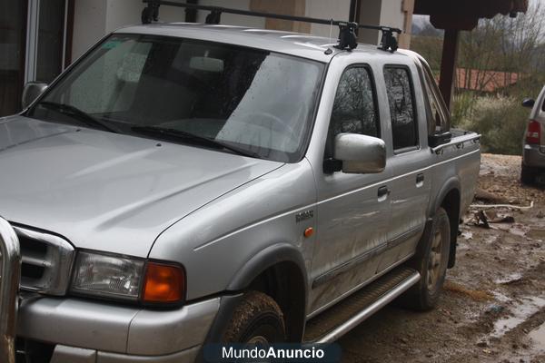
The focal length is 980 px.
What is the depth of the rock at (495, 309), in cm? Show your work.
Edges: (486, 309), (504, 309)
Physical span ≈ 14.2 cm
Apparent span = 504 − 486 = 18 px
Distance from the camera = focal length × physical span / apparent span = 980 × 14.2 / 18 = 773.1 cm
